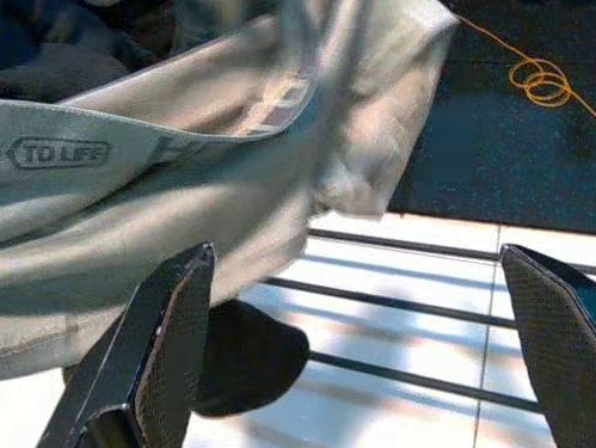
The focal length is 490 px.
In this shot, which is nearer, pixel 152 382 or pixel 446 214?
pixel 152 382

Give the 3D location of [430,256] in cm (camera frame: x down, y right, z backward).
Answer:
(5.1, 21.4, -77.3)

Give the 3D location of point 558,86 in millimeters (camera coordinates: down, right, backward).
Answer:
(-264, 500, -886)

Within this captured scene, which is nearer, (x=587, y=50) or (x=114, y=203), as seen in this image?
(x=114, y=203)

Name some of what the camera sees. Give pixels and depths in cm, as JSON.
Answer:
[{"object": "grey-green garment", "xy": [152, 214], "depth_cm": 17.1}]

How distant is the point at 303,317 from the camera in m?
0.766

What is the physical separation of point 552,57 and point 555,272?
102.4cm

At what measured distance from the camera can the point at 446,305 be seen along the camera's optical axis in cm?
72.2

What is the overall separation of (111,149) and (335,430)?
23.33 inches

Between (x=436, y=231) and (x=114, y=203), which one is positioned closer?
(x=114, y=203)

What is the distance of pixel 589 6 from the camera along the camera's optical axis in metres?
0.994

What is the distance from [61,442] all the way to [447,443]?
637mm

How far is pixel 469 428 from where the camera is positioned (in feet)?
2.019

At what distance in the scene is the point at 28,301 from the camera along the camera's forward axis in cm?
15.6

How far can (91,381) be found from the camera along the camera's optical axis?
7.3cm

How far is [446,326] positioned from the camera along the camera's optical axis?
0.702 meters

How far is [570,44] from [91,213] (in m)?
1.064

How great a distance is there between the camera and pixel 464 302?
716mm
